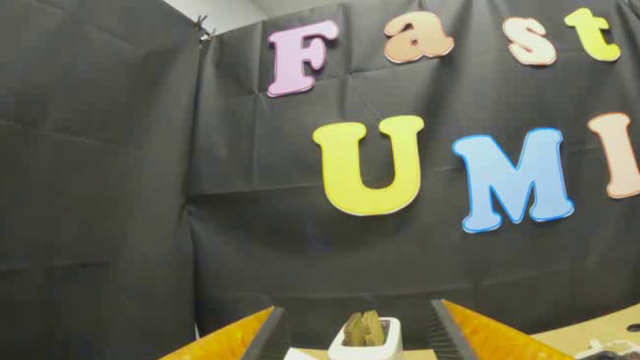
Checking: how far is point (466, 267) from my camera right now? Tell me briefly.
Point (466, 267) lies at roughly 80.3 centimetres from the camera.
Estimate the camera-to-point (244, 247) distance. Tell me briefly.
Point (244, 247) is at a depth of 106.0 centimetres.
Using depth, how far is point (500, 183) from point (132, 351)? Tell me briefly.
As the crow flies, point (500, 183) to point (132, 351) is 131.2 centimetres.
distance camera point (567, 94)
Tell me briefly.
Looking through the camera, point (567, 94) is about 78.1 centimetres away.
